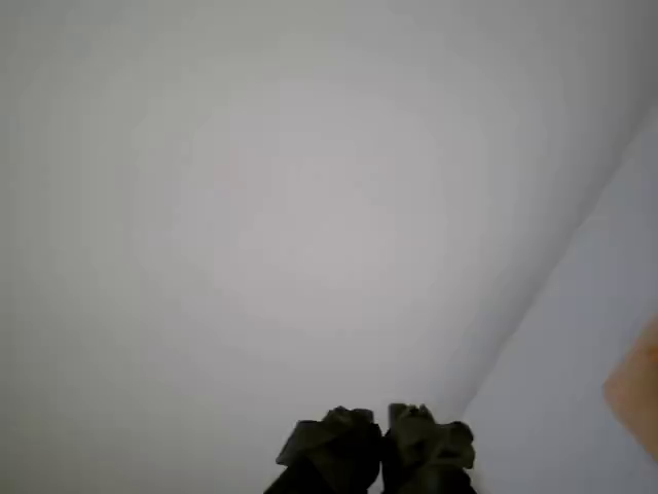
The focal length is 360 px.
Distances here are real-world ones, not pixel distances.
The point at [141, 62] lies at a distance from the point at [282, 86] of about 18 cm.
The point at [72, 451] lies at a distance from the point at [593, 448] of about 75 cm.
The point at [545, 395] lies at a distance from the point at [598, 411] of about 8 cm.
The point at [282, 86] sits 47 cm from the camera.
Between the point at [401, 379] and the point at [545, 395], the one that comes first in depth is the point at [545, 395].
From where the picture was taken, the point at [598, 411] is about 37 cm away.
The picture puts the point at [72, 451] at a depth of 62 cm.
